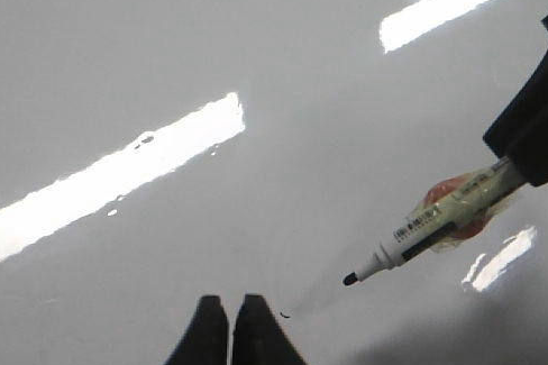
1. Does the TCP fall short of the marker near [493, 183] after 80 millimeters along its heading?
Yes.
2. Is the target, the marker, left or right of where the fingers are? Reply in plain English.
To grasp the marker, the jaws have to slide right.
